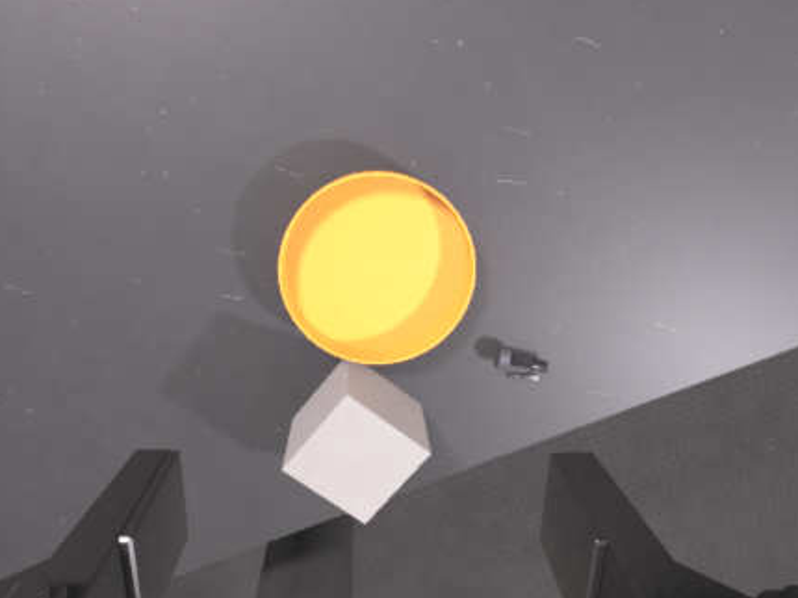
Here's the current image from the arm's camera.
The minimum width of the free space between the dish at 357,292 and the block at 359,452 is 0.004 meters.
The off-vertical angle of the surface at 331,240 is 90 deg.
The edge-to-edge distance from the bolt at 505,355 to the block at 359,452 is 0.057 meters.
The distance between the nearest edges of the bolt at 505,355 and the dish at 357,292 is 0.039 meters.
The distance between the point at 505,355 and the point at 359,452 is 0.114 meters.
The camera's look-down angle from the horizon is 72 deg.
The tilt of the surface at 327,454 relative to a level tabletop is 0 deg.
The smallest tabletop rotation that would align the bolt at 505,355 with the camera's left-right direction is 14 deg.
